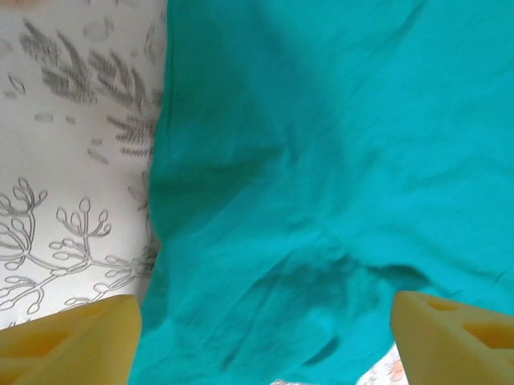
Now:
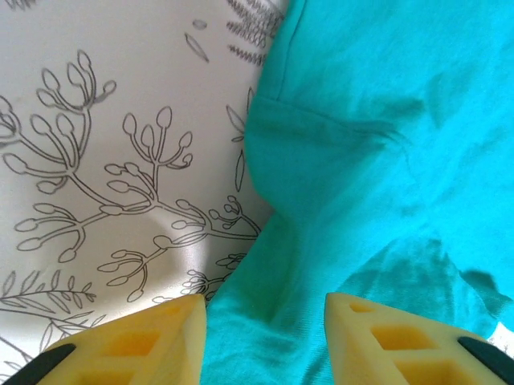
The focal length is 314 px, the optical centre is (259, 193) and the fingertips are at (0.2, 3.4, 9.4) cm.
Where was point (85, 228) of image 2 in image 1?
[42, 288]
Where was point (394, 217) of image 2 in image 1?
[282, 233]
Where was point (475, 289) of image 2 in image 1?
[388, 281]
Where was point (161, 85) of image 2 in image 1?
[78, 185]
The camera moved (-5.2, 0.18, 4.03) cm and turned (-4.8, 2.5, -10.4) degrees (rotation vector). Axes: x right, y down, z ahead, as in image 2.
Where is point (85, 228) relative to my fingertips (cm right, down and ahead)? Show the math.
In image 1: (42, 288)
Lens distortion: small
Corrected for the turn = (42, 288) rotated by (4.8, -2.5, 10.4) degrees = (13, 220)
Parallax in x = 13 − 85 = -72 px
Pixels from centre = 13 − 259 = -246 px
Depth = (focal length × move right − pixels from centre × move ahead) / parallax = (314 × (-5.2) − (-246) × 4.03) / (-72) = (-1632.8 − (-991.38)) / (-72) = -641.42 / (-72) = 8.9 cm
Right of the camera = (x − centre x) × depth / focal length = (85 − 259) × 8.9 / 314 = -4.9 cm
Down from the camera = (y − centre y) × depth / focal length = (228 − 193) × 8.9 / 314 = 1.0 cm
Offset = (right, down, depth) − fingertips = (-4.9, 1.0, 8.9) − (0.2, 3.4, 9.4) = (-5.1, -2.4, -0.5) cm
Between the fingers? no
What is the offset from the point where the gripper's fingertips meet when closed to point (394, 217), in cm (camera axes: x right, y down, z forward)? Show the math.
In image 1: (282, 233)
Lens distortion: small
Corrected for the turn = (282, 233) rotated by (4.8, -2.5, 10.4) degrees = (263, 209)
Parallax in x = 263 − 394 = -131 px
Pixels from centre = 263 − 259 = 4 px
Depth = (focal length × move right − pixels from centre × move ahead) / parallax = (314 × (-5.2) − 4 × 4.03) / (-131) = (-1632.8 − 16.12) / (-131) = -1648.92 / (-131) = 12.6 cm
Right of the camera = (x − centre x) × depth / focal length = (394 − 259) × 12.6 / 314 = 5.4 cm
Down from the camera = (y − centre y) × depth / focal length = (217 − 193) × 12.6 / 314 = 1.0 cm
Offset = (right, down, depth) − fingertips = (5.4, 1.0, 12.6) − (0.2, 3.4, 9.4) = (5.2, -2.4, 3.2) cm
Between the fingers? no
